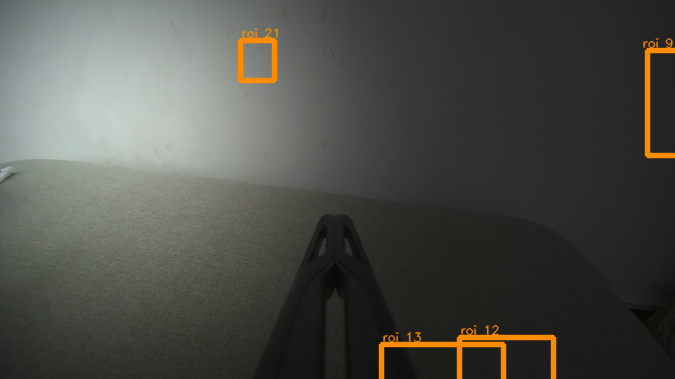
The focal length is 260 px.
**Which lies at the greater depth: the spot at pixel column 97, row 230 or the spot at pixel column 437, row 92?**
Between the spot at pixel column 97, row 230 and the spot at pixel column 437, row 92, the one lying at greater depth is the spot at pixel column 437, row 92.

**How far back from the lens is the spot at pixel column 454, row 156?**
The estimated depth of the spot at pixel column 454, row 156 from the camera is 49.8 centimeters.

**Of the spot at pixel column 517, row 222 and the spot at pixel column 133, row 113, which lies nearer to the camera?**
Weighing the spot at pixel column 517, row 222 against the spot at pixel column 133, row 113 for camera distance, the nearer is the spot at pixel column 517, row 222.

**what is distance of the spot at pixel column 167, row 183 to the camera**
Seen from the camera, the spot at pixel column 167, row 183 lies at a depth of 42.5 centimeters.

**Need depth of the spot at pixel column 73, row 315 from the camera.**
Relative to the camera, the spot at pixel column 73, row 315 sits at a depth of 21.9 centimeters.

